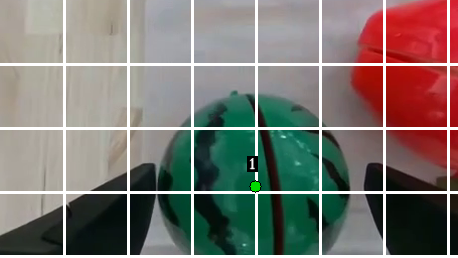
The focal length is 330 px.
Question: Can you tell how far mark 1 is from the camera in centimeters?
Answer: 9

